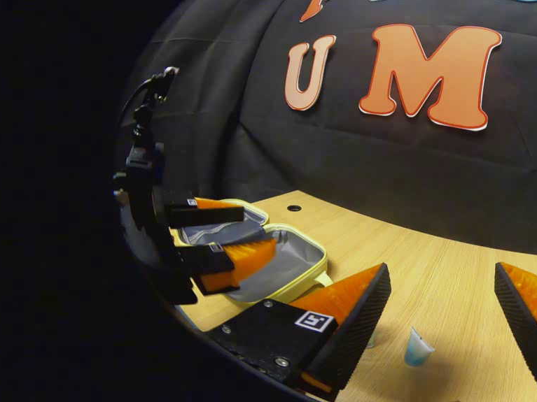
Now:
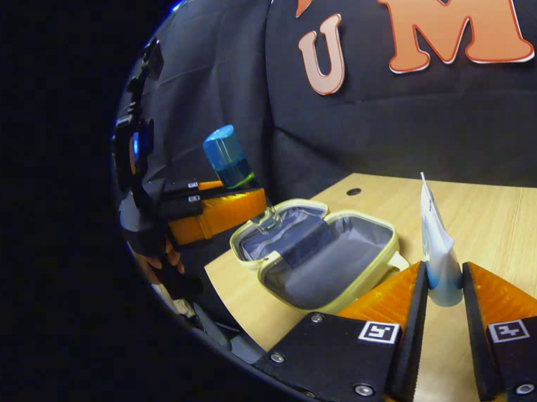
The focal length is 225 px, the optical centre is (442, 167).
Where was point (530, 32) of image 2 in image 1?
[491, 103]
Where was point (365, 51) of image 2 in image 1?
[343, 81]
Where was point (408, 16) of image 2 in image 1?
[391, 60]
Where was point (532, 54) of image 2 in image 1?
[484, 125]
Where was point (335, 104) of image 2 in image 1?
[301, 121]
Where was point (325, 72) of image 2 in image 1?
[302, 88]
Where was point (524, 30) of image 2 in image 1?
[485, 101]
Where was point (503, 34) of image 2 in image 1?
[465, 101]
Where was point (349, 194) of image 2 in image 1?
[289, 209]
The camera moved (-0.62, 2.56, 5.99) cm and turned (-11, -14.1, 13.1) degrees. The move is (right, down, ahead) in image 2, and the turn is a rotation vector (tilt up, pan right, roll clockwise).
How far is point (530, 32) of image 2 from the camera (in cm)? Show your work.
Same point in image 1: (491, 103)
Lens distortion: too large to triangulate
Estimated depth: about 36.2 cm
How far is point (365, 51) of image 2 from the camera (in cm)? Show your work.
Same point in image 1: (343, 81)
Lens distortion: too large to triangulate
Estimated depth: about 52.6 cm
